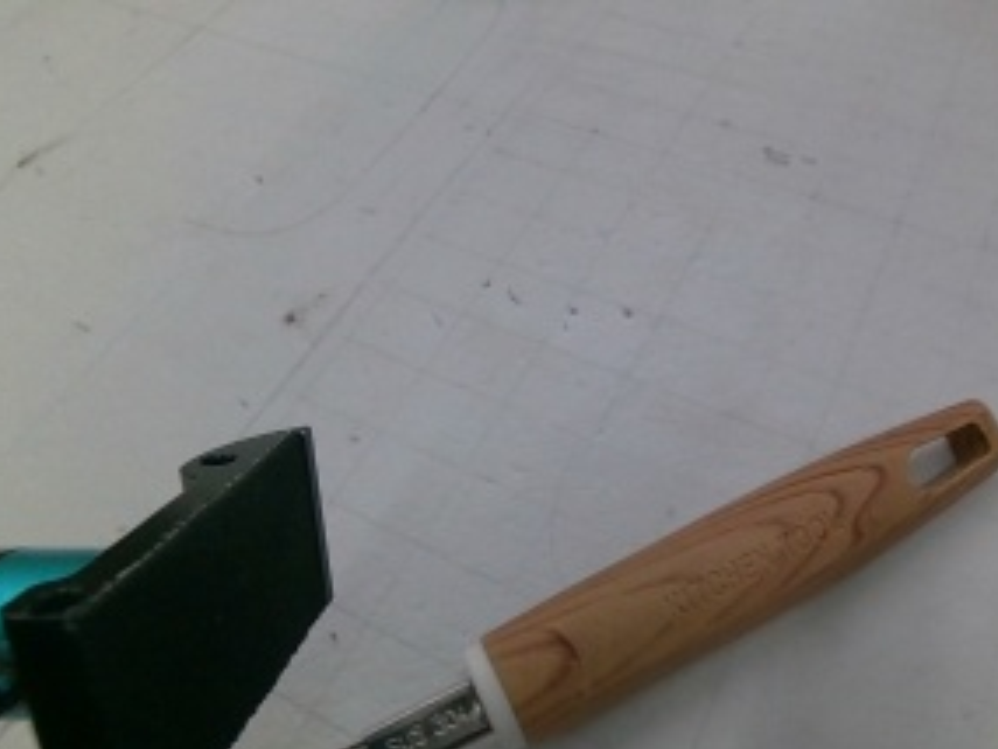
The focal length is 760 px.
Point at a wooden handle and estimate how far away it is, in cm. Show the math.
Position in the image: (670, 603)
Endpoints: (721, 508), (777, 609)
Size in pixels = √((777 − 721)² + (609 − 508)²) = 115 px
Actual size ≈ 2.1 cm
Depth = focal length × actual size ÷ size in pixels = 760 × 2.1 ÷ 115 = 13.9 cm
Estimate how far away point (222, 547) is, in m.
0.074
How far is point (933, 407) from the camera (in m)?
0.179
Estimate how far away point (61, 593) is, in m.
0.059
